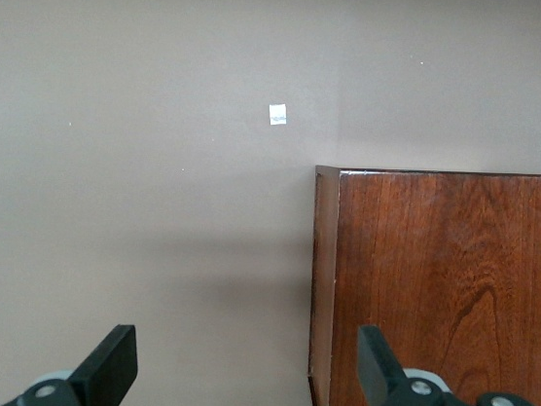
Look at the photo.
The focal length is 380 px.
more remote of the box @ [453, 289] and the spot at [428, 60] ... the spot at [428, 60]
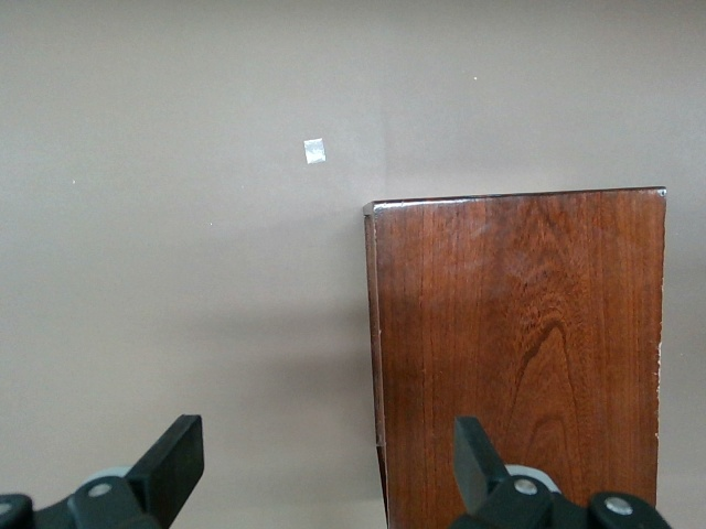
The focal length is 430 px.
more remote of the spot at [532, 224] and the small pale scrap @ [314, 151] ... the small pale scrap @ [314, 151]
